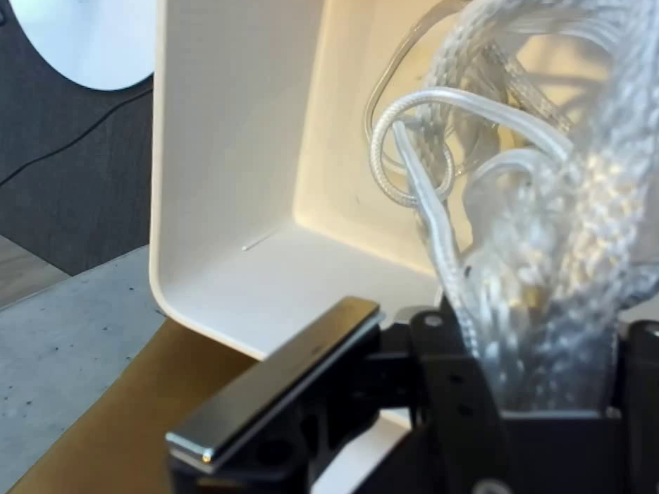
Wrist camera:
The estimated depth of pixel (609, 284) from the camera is 0.1 meters.
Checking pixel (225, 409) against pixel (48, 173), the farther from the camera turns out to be pixel (48, 173).
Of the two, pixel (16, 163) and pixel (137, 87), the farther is pixel (16, 163).
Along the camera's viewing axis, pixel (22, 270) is 1.6 meters out.
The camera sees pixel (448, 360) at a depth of 0.1 meters.
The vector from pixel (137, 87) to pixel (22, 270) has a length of 0.7 meters.
